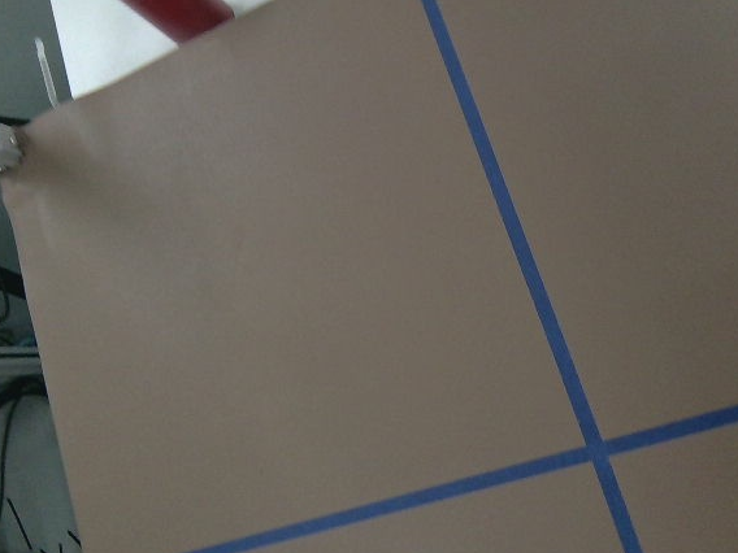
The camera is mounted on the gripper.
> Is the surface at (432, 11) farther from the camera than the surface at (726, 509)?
Yes
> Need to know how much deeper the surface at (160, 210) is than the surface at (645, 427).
Approx. 7.5 centimeters
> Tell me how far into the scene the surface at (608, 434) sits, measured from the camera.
Approx. 35.7 centimeters
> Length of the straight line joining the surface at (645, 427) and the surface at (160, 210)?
Approx. 34.7 centimeters
